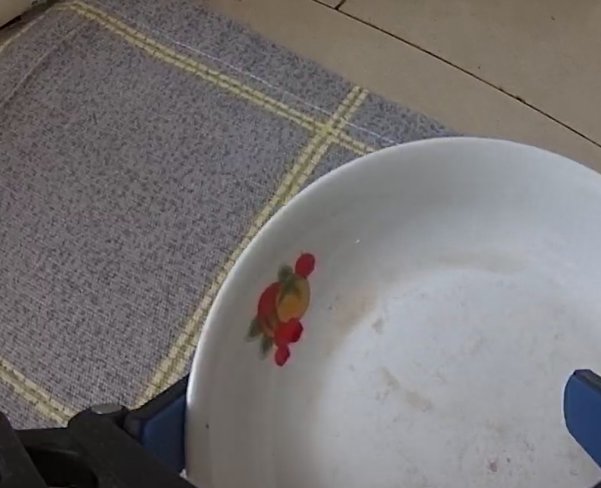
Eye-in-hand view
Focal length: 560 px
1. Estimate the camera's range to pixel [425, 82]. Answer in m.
0.25 meters
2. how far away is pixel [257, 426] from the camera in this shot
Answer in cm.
14 centimeters
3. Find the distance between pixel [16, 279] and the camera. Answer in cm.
19 centimeters
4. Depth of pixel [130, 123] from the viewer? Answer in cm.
22 centimeters
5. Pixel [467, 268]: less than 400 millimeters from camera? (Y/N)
Y
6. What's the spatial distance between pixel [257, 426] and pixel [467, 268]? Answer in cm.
8 centimeters
